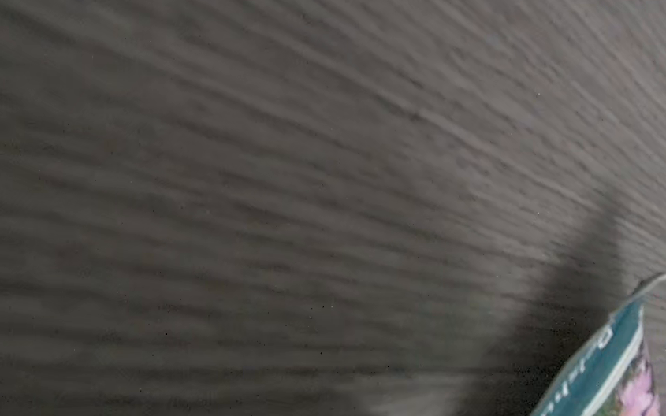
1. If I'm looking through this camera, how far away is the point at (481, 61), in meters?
0.081 meters
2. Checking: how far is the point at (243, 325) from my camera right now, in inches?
2.8 inches
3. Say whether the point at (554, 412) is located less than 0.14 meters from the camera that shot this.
Yes
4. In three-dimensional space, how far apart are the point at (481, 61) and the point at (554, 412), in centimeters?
6.6 centimeters
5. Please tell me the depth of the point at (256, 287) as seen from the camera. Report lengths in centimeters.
7.1 centimeters
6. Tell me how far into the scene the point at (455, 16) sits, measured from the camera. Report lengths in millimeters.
76 millimeters
